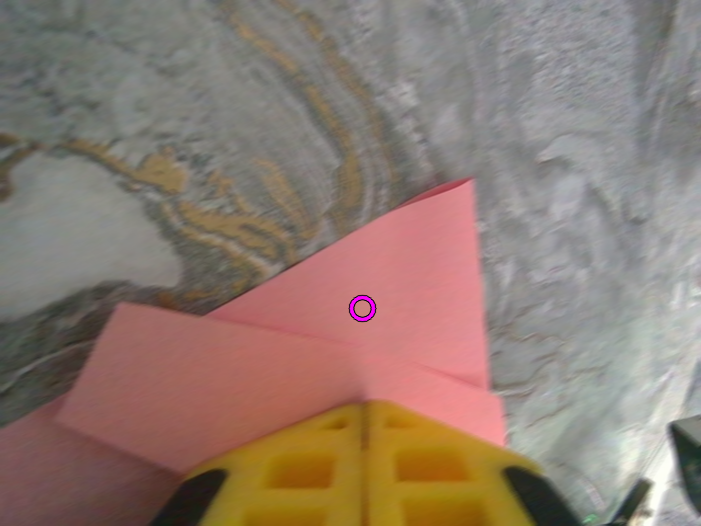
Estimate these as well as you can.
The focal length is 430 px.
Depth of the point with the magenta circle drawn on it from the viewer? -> Around 82 mm.
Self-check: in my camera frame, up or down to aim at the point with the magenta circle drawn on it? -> Up.
